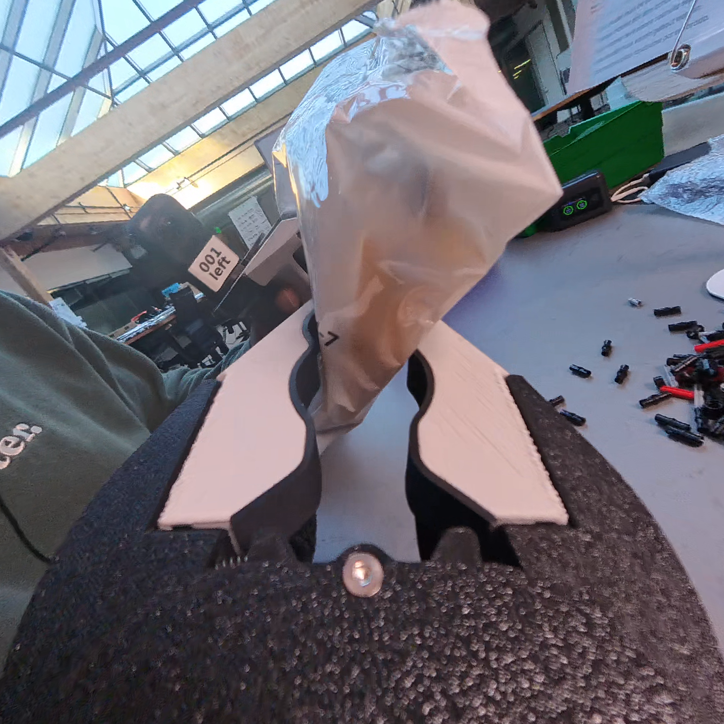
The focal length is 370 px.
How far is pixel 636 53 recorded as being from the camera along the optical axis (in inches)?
9.41

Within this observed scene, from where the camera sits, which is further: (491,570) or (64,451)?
(64,451)

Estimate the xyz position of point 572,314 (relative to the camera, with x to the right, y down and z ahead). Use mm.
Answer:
(200, -47, 344)

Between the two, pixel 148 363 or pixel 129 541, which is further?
pixel 148 363

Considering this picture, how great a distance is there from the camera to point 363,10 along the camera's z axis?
413.5cm

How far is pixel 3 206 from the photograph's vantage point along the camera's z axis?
4687mm

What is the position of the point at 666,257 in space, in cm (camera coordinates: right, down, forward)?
(29.3, -10.2, 34.3)

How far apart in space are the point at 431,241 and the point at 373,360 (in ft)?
0.125

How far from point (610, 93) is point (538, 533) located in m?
6.725

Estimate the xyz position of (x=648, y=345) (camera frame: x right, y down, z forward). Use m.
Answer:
(0.208, -0.013, 0.262)

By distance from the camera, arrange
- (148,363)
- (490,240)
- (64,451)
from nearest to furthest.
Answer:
(490,240), (64,451), (148,363)

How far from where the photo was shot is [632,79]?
250mm

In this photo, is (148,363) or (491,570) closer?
(491,570)

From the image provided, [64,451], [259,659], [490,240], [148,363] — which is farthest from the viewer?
[148,363]

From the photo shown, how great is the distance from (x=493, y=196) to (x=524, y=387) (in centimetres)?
4.6

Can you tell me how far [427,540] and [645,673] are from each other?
0.187m

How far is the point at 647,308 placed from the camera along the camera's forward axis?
0.298m

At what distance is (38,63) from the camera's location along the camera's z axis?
15.176ft

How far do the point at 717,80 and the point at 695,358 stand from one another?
0.164m

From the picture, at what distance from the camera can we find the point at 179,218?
28.5 centimetres

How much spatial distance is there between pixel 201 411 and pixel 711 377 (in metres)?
0.262

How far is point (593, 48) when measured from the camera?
275 millimetres

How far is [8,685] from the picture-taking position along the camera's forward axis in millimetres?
48
